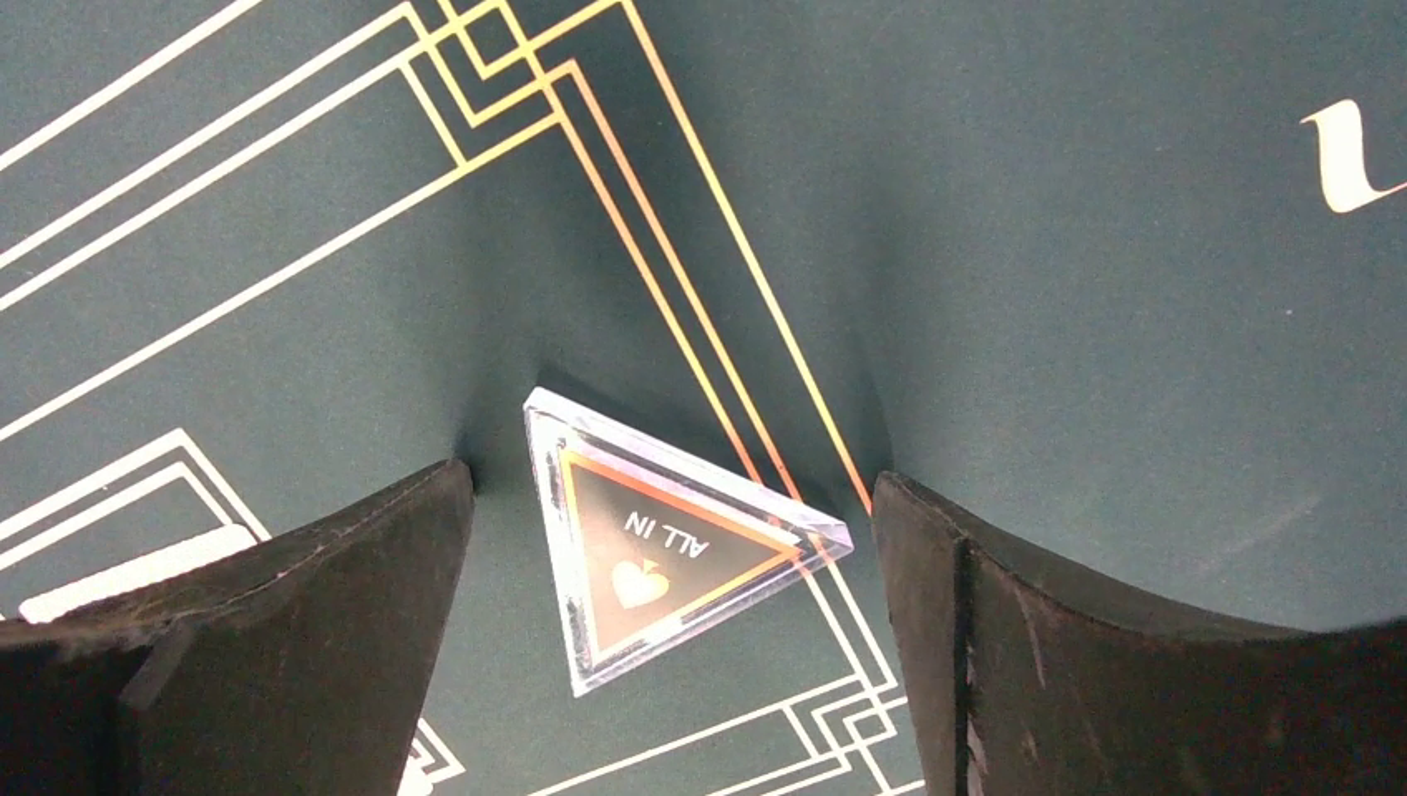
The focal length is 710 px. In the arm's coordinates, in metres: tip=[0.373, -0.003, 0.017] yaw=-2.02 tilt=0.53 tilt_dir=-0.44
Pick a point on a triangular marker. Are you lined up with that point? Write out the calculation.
Triangular marker: at (676, 539)
Spot straight below the gripper: (667, 479)
Offset right in the image ≈ 0.003 m
Offset up in the image ≈ -0.010 m
Image right, in the arm's axes = (cos(yaw), sin(yaw)) = (cos(-2.02), sin(-2.02)) = (-0.434, -0.901)
Image up, in the arm's axes = (-sin(yaw), cos(yaw)) = (0.901, -0.434)
Move = offset right × image right + offset up × image up = 0.003 × (-0.434, -0.901) + (-0.010) × (0.901, -0.434) = (-0.010, 0.002) m
Goal = tip + move = (0.373, -0.003) + (-0.010, 0.002) = (0.363, -0.001) m
Length of the move = √((-0.010)² + 0.002²) = 0.010 m
Lined up (within 0.02 m)? 0.010 < 0.02, so yes
